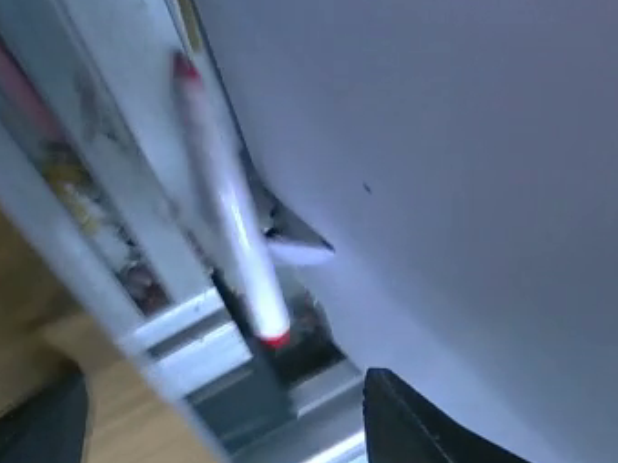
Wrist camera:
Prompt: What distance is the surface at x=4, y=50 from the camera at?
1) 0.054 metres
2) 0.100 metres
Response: 2) 0.100 metres

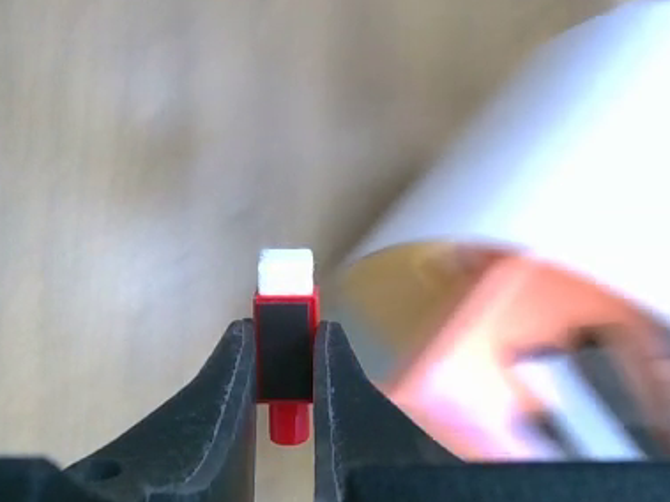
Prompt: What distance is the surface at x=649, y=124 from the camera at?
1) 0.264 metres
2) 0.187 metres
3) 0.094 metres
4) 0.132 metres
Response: 1) 0.264 metres

